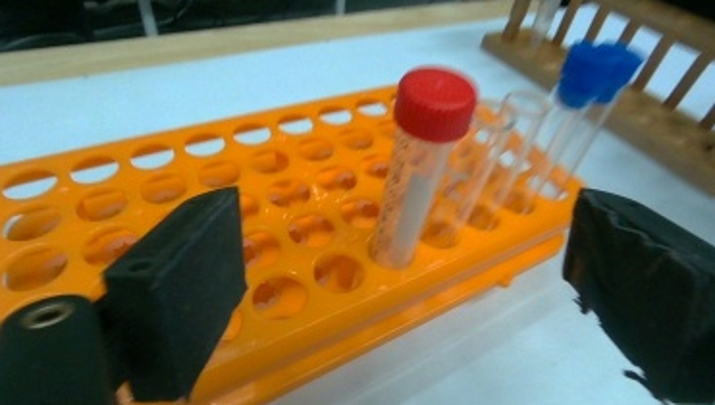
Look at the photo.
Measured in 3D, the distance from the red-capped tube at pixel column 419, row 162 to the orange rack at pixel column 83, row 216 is 13.0 centimetres.
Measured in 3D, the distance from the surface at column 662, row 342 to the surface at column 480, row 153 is 8.5 centimetres.
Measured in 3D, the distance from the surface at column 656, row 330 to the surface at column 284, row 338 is 9.9 centimetres.
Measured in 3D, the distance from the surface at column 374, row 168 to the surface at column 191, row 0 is 204.3 centimetres.
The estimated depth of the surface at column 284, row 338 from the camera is 13.2 centimetres.
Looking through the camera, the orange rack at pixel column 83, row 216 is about 16.1 centimetres away.
